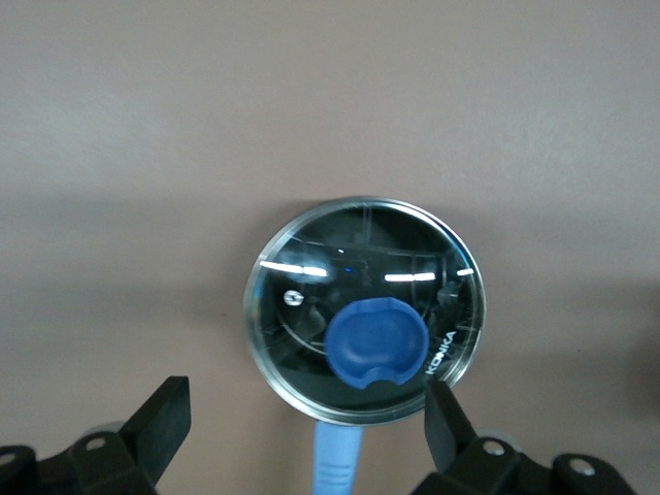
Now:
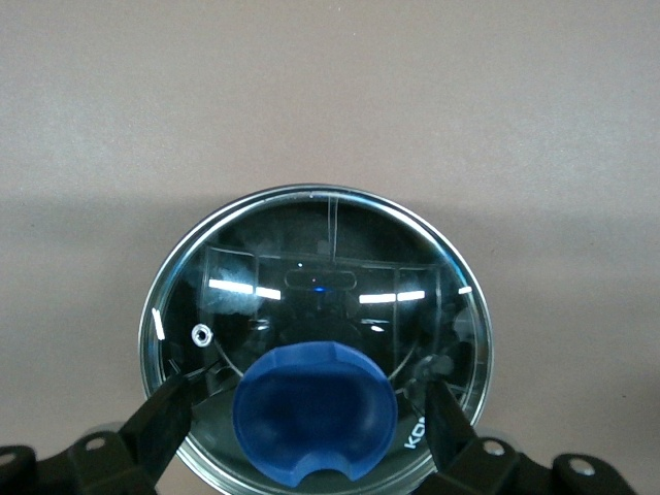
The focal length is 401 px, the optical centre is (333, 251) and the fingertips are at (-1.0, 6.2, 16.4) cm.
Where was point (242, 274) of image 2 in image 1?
[318, 257]
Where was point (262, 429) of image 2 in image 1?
[344, 353]
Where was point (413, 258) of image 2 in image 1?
[424, 247]
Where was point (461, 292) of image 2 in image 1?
[461, 273]
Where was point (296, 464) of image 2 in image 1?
[364, 375]
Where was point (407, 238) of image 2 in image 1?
[422, 233]
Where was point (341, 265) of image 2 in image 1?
[372, 252]
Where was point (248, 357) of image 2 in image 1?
[326, 311]
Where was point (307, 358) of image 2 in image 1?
[374, 307]
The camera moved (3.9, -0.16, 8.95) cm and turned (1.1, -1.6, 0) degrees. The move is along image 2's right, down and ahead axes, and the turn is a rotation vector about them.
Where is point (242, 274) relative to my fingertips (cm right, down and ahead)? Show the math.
Same point in image 1: (318, 257)
Lens distortion: small
Corrected for the turn = (318, 257) rotated by (-1.1, 1.6, 0) degrees = (329, 265)
Parallax in x = 329 - 242 = 87 px
Pixels from centre = 329 - 333 = -4 px
Depth = (focal length · move right - pixels from centre · move ahead) / parallax = (401 · 3.9 - (-4) · 8.95) / 87 = (1563.9 - (-35.8)) / 87 = 1599.7 / 87 = 18.4 cm
Right of the camera = (x - centre x) · depth / focal length = (242 - 333) · 18.4 / 401 = -4.2 cm
Down from the camera = (y - centre y) · depth / focal length = (274 - 251) · 18.4 / 401 = 1.1 cm
Offset = (right, down, depth) - fingertips = (-4.2, 1.1, 18.4) - (-1.0, 6.2, 16.4) = (-3.2, -5.1, 2.0) cm
If I closed now, would that point be between the fingertips? no
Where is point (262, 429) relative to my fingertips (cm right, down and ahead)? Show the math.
Same point in image 1: (344, 353)
Lens distortion: small
Corrected for the turn = (344, 353) rotated by (-1.1, 1.6, 0) degrees = (355, 361)
Parallax in x = 355 - 262 = 93 px
Pixels from centre = 355 - 333 = 22 px
Depth = (focal length · move right - pixels from centre · move ahead) / parallax = (401 · 3.9 - 22 · 8.95) / 93 = (1563.9 - 196.9) / 93 = 1367 / 93 = 14.7 cm
Right of the camera = (x - centre x) · depth / focal length = (262 - 333) · 14.7 / 401 = -2.6 cm
Down from the camera = (y - centre y) · depth / focal length = (429 - 251) · 14.7 / 401 = 6.5 cm
Offset = (right, down, depth) - fingertips = (-2.6, 6.5, 14.7) - (-1.0, 6.2, 16.4) = (-1.6, 0.3, -1.7) cm
If I closed now, would that point be between the fingertips? yes
